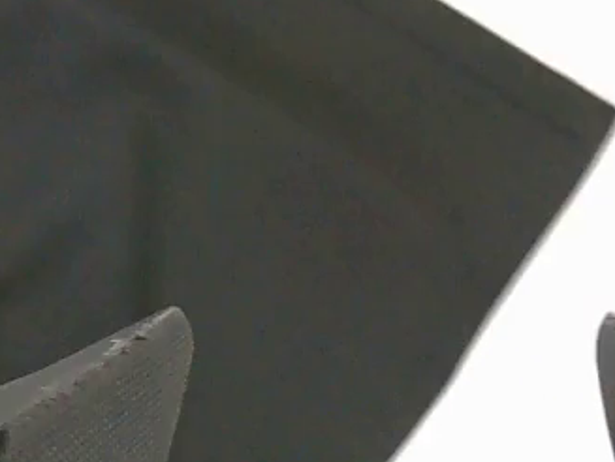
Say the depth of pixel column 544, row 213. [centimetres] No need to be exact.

approx. 31 centimetres

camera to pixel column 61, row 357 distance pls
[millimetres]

approx. 377 millimetres

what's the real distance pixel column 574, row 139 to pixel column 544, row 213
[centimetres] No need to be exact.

approx. 3 centimetres

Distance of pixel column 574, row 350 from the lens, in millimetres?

approx. 314 millimetres

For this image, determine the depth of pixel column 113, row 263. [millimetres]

approx. 365 millimetres

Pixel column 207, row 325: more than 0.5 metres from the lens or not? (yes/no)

no

